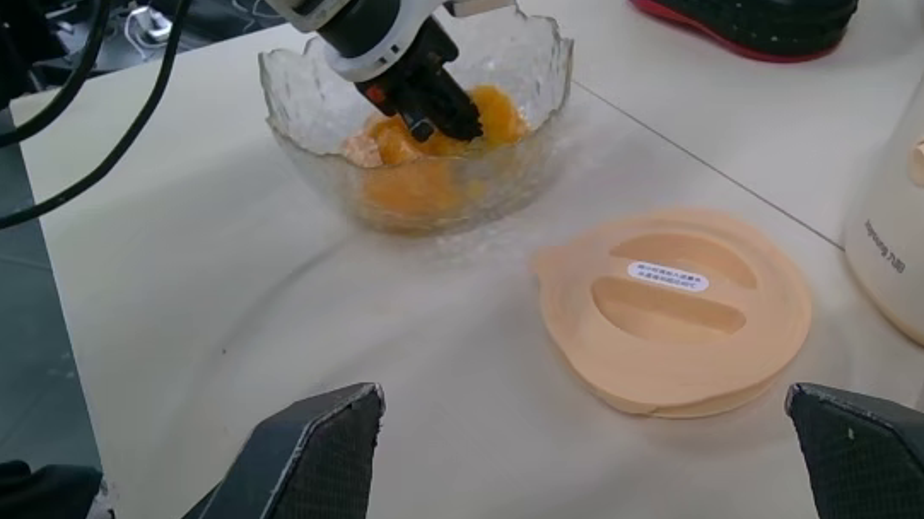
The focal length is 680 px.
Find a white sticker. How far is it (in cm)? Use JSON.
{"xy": [668, 277], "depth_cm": 32.8}
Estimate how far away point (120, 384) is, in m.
0.331
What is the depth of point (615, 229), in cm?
35.7
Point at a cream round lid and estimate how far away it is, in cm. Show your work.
Position in the image: (677, 311)
Opposite edges: (557, 344), (804, 282)
Size in pixels = √((804 − 557)² + (344 − 282)²) = 255 px
True size ≈ 12.7 cm
Depth = focal length × true size ÷ size in pixels = 680 × 12.7 ÷ 255 = 33.9 cm
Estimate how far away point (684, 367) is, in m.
0.298
